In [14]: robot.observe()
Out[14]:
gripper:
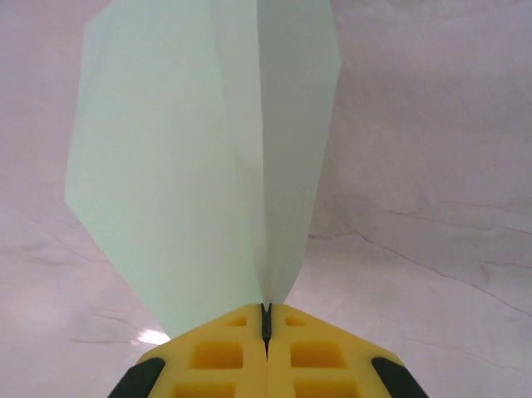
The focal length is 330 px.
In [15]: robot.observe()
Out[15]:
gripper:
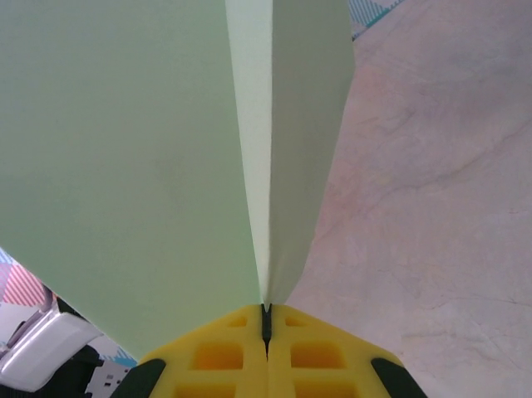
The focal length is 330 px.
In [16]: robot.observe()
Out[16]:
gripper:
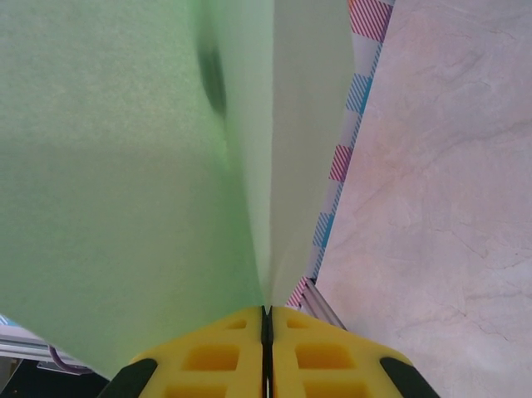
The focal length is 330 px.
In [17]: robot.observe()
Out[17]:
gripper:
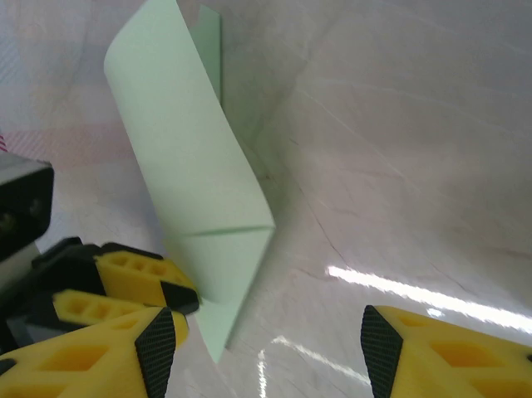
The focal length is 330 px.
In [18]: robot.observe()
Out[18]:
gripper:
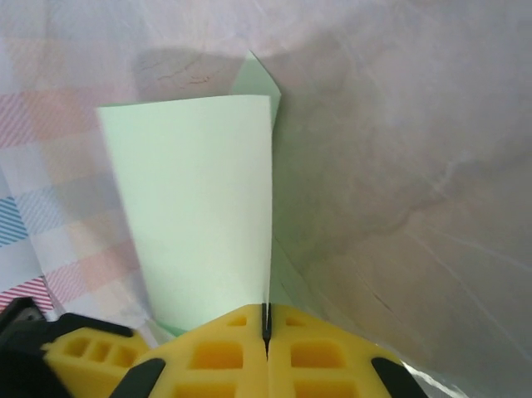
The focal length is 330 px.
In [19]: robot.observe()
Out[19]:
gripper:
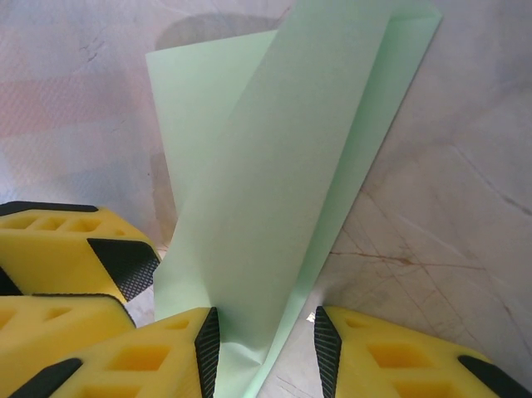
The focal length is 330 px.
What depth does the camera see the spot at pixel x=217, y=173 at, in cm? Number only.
8.6
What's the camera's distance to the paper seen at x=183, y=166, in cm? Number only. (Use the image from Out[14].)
18.2
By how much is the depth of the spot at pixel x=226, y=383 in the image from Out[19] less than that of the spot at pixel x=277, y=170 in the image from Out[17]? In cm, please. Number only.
2.7
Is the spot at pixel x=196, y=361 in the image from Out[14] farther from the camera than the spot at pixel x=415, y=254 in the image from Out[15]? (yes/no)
no
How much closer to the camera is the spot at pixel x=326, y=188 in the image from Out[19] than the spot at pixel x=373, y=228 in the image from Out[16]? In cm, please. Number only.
51.7
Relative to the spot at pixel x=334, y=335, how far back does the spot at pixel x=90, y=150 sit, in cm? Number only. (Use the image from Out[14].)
13.0
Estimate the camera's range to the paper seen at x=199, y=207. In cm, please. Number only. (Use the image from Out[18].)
11.0
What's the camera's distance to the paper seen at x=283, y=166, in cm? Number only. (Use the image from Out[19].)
7.5
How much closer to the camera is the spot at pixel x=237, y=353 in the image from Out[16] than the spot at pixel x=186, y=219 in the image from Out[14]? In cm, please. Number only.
11.2
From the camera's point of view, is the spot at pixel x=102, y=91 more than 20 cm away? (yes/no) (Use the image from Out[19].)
no
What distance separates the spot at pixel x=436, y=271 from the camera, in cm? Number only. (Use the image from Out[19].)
6.6
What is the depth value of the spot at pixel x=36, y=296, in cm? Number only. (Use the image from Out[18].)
66.7
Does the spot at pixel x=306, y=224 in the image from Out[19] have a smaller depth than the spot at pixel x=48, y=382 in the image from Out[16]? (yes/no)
yes
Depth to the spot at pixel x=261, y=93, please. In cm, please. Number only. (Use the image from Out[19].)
7.3
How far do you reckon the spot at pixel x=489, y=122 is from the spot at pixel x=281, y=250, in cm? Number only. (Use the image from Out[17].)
10.0
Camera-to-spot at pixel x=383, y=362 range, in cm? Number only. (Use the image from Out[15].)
6.1
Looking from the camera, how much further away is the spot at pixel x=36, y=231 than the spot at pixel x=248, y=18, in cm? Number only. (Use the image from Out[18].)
39.9
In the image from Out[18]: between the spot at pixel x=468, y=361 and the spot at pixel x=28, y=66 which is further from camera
spot at pixel x=28, y=66
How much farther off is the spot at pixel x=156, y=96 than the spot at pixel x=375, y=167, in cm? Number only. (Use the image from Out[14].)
2.8
